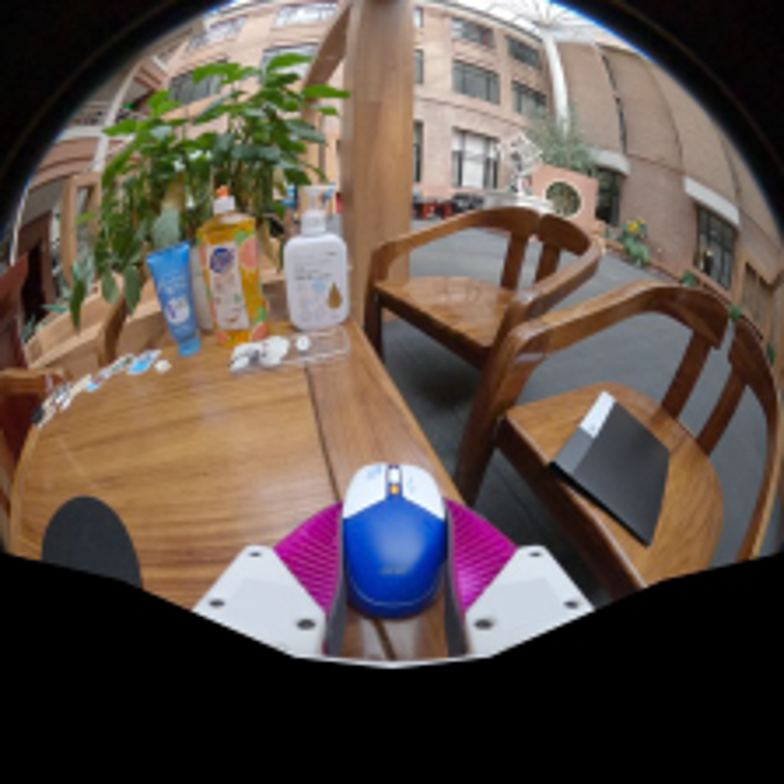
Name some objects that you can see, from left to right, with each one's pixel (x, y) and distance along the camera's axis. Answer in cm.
1. blue tube: [169, 267], 29.5 cm
2. orange soap bottle: [229, 257], 31.0 cm
3. white pump bottle: [313, 260], 35.4 cm
4. wooden chair: [467, 320], 84.0 cm
5. black folder: [614, 460], 41.0 cm

